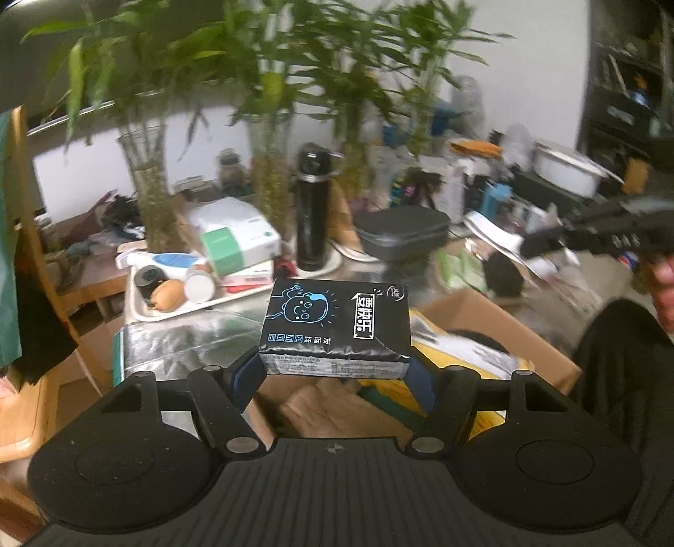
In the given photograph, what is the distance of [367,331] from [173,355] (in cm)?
40.5

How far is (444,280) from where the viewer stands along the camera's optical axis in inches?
23.23

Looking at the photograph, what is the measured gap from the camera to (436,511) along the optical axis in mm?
41

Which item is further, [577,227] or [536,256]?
[536,256]

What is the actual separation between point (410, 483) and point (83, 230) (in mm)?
1185

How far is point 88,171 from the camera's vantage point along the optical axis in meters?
0.80

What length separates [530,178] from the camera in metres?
0.71

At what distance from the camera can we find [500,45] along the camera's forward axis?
99.3cm

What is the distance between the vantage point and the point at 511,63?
100.6 cm

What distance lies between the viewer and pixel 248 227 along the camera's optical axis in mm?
567

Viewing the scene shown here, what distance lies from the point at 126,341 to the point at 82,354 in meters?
0.35

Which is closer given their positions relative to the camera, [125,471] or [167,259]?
[125,471]

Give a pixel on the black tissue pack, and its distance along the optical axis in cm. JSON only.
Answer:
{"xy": [336, 327], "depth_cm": 13.8}

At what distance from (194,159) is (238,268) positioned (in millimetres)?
692

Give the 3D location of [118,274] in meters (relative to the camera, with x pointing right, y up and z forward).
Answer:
(-0.592, 0.016, 0.708)

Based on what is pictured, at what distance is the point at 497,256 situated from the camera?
59.4 centimetres

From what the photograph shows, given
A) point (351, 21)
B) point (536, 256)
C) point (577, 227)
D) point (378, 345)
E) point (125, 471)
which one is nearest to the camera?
point (125, 471)

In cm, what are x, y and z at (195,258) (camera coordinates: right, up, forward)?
(-27.1, 4.4, 56.7)
